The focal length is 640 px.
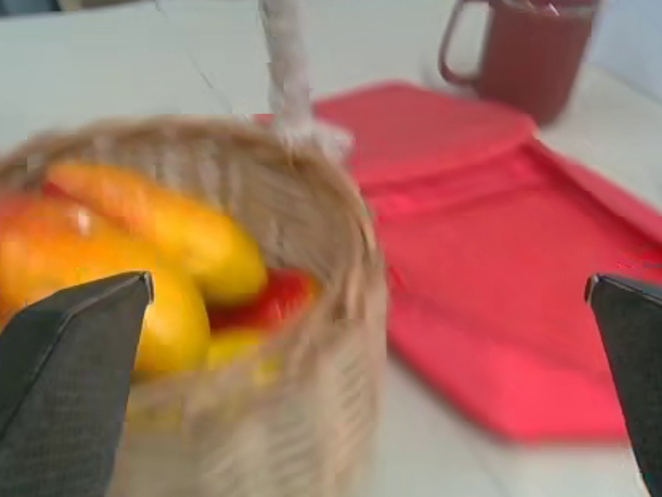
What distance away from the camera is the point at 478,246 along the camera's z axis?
0.41 metres

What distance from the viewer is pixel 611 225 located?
0.43m

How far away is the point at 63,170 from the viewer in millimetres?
282

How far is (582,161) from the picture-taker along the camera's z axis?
1.743 ft

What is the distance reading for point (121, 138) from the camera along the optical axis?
303 mm

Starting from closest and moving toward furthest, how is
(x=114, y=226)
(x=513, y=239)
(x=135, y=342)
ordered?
1. (x=135, y=342)
2. (x=114, y=226)
3. (x=513, y=239)

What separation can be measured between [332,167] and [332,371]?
115mm

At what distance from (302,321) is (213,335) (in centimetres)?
8.2

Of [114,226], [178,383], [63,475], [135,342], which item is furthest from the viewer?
[114,226]

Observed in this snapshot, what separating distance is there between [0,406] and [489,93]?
0.56 metres

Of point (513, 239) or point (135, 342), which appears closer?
point (135, 342)

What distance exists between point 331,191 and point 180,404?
0.14m

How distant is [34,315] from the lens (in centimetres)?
7.6

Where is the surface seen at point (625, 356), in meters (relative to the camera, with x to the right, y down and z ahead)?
(0.043, 0.016, 0.091)

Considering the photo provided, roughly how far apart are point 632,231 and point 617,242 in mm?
13

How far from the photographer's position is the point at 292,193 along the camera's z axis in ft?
1.00

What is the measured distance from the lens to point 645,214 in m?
0.42

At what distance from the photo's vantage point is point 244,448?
17.7 cm

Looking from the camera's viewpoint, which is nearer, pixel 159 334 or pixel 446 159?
pixel 159 334

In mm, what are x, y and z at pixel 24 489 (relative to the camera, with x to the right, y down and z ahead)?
(-30, 24, 62)

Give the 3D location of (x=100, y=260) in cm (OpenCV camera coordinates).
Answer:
(-8.4, 0.4, 22.8)

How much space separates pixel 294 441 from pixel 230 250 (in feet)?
0.34

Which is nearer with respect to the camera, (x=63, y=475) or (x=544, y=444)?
(x=63, y=475)
